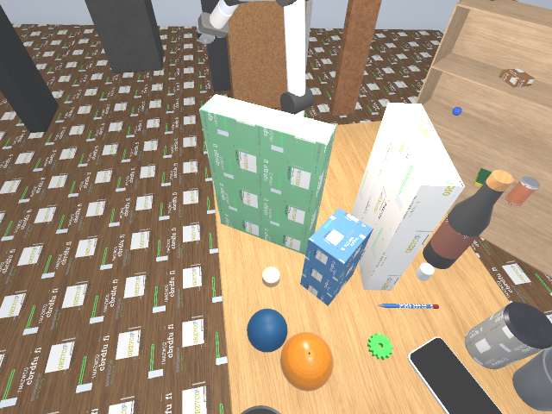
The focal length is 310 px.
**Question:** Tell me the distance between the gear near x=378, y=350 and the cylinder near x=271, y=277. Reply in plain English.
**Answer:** I get 0.22 meters.

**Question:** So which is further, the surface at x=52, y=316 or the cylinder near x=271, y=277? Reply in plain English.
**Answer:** My answer is the surface at x=52, y=316.

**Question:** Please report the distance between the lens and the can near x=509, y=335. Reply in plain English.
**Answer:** Estimated at 0.43 meters.

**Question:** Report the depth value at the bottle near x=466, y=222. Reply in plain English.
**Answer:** About 0.52 meters from the camera.

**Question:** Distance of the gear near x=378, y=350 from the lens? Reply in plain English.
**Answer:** Roughly 0.51 meters from the viewpoint.

